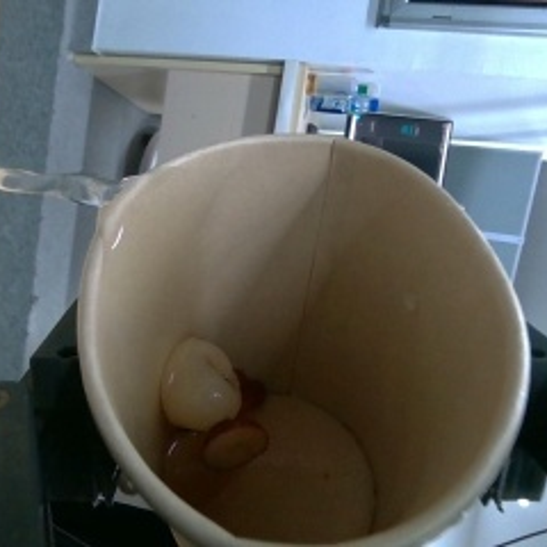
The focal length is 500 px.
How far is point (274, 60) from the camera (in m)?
1.386
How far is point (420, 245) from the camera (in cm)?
9.3
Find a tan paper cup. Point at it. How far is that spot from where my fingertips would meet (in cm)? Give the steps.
Where the fingertips would meet: pixel (274, 302), depth ~ 11.2 cm
Tan paper cup: pixel (286, 247), depth ~ 12.2 cm
Forward = object depth - fingertip depth = 12.2 - 11.2 = 1.0 cm
Right of the fingertips ~ 0.4 cm
Down from the fingertips ~ -1.3 cm
Total distance = sqrt(forward**2 + right**2 + down**2) = sqrt(1.0**2 + 0.4**2 + (-1.3)**2) = 1.7 cm
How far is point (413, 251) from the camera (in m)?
0.095
